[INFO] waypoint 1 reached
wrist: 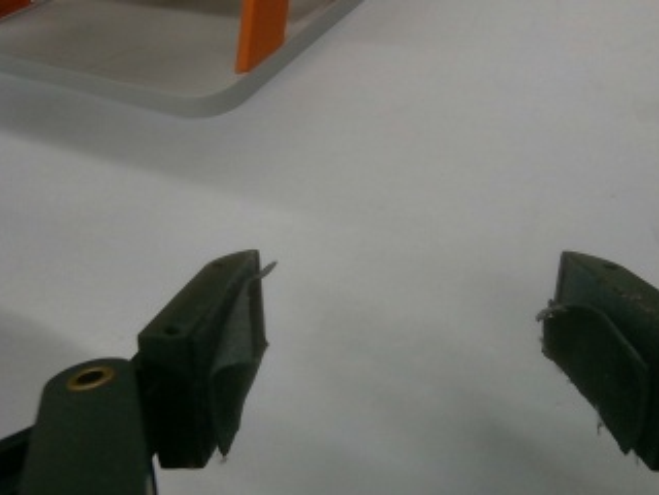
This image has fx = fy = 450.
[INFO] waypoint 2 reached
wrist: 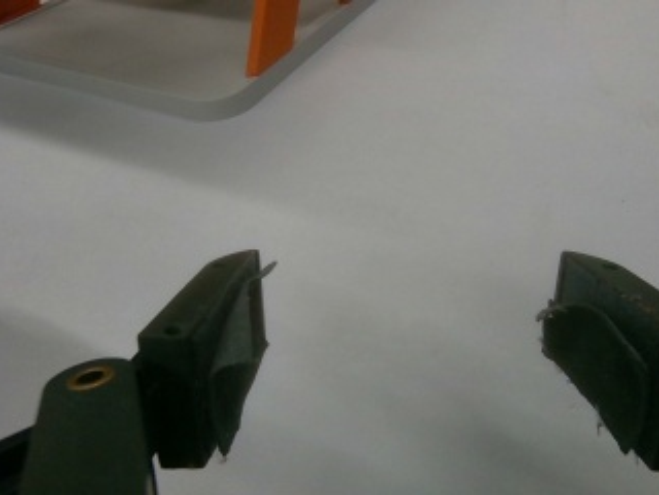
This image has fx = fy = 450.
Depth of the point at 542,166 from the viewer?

0.194 meters or so.

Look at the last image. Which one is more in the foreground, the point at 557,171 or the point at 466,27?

The point at 557,171.

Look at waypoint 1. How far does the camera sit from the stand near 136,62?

The camera is 0.283 meters from the stand near 136,62.

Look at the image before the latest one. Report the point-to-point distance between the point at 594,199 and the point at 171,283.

Just about 0.170 meters.

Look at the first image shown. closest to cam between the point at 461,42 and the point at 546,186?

The closer one is the point at 546,186.

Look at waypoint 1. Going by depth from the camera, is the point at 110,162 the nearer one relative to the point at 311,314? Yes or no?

no

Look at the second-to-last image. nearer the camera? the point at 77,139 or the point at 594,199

Looks like the point at 594,199.

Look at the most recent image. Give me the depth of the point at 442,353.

0.143 meters.

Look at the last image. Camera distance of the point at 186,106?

It's about 0.248 meters away.

